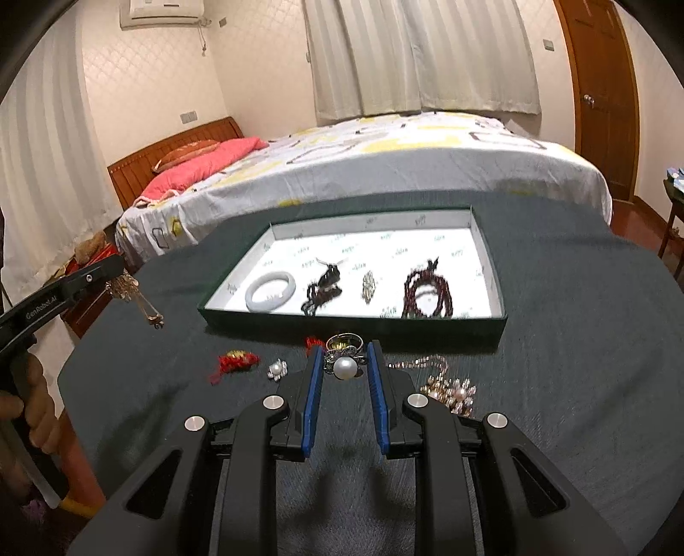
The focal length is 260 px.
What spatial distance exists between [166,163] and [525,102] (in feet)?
7.78

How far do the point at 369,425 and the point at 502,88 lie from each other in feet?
6.58

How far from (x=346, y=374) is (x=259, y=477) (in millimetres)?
71

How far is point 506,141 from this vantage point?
0.51 meters

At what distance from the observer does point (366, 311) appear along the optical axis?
10.43 inches

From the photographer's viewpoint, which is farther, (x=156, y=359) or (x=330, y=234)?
(x=330, y=234)

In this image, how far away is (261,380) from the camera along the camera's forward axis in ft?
0.74

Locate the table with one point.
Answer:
(576, 342)

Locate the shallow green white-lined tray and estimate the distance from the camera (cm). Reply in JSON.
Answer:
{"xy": [491, 273], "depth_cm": 23.1}

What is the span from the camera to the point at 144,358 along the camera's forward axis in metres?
0.28

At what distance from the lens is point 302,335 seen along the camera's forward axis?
252 millimetres

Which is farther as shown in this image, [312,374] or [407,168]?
[407,168]

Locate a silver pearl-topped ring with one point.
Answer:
[344, 364]

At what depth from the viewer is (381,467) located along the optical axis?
0.15 m

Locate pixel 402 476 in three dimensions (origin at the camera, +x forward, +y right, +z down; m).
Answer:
(0.138, 0.038, 0.126)

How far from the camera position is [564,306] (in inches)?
7.90

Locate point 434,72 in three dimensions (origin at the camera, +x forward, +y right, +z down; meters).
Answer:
(1.231, 0.589, -1.427)

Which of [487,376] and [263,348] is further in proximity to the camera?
[263,348]

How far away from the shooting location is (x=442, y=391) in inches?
6.63

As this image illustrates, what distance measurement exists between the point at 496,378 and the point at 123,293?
314 millimetres
